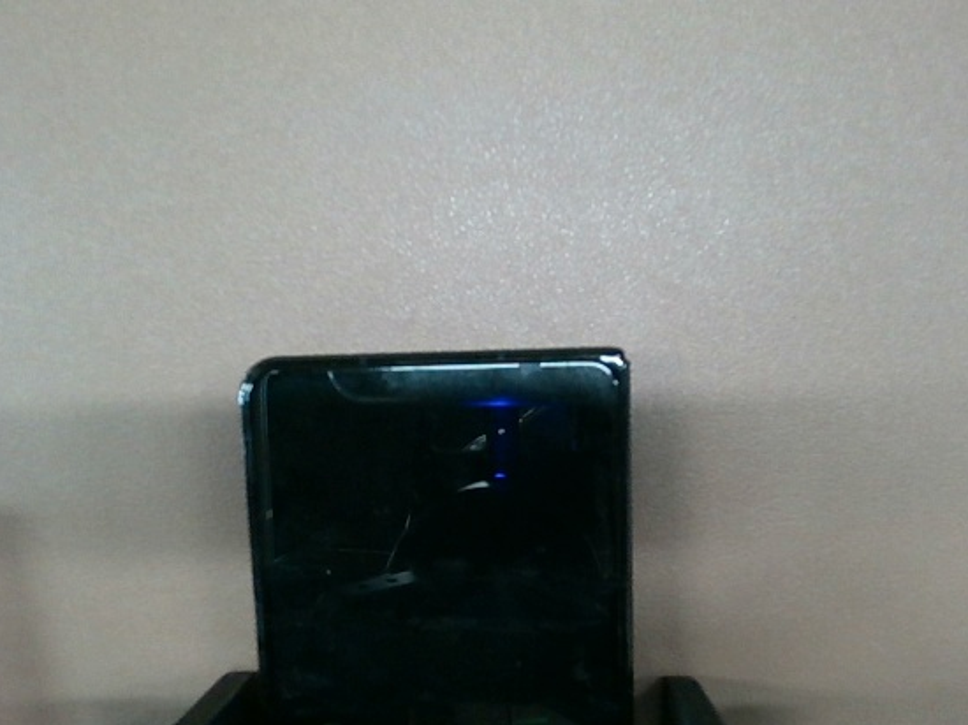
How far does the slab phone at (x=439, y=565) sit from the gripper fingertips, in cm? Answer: 5.7 cm
